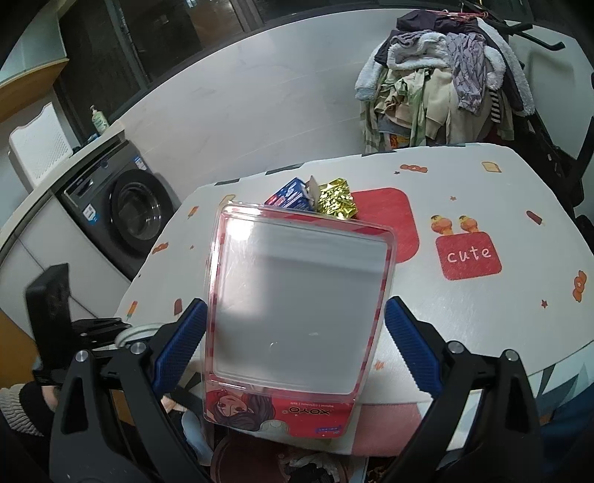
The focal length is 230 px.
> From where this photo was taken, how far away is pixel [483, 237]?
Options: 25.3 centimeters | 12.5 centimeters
25.3 centimeters
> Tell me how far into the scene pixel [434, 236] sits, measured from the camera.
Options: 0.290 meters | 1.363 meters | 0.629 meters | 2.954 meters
0.290 meters
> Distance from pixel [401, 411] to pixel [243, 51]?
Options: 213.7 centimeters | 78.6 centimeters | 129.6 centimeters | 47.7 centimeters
129.6 centimeters
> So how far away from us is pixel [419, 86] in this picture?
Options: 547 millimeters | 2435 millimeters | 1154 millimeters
547 millimeters
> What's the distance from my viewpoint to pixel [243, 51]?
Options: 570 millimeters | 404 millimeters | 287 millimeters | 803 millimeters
803 millimeters
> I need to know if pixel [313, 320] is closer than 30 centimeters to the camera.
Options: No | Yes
Yes
